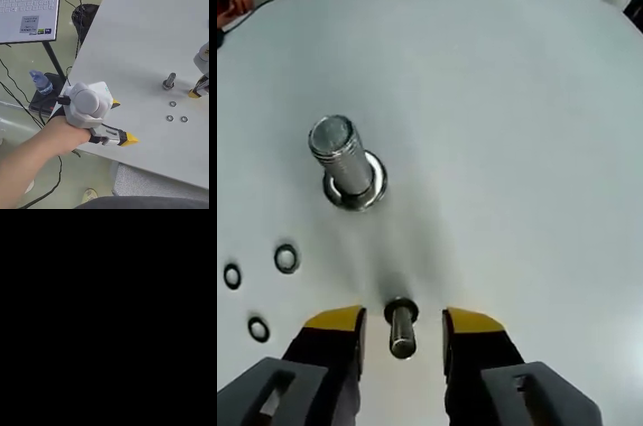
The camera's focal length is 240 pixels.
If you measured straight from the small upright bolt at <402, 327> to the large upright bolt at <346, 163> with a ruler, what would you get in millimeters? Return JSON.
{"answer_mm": 71}
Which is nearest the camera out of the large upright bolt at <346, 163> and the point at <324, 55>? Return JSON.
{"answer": "large upright bolt at <346, 163>"}
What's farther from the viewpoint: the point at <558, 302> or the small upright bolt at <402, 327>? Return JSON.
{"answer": "point at <558, 302>"}
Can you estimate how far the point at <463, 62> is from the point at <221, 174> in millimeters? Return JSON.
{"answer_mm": 219}
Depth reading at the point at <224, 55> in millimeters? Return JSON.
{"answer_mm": 149}
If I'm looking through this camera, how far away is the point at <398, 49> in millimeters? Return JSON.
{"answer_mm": 166}
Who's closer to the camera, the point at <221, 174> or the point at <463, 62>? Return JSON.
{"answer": "point at <221, 174>"}
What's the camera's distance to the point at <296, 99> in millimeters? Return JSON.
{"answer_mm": 147}
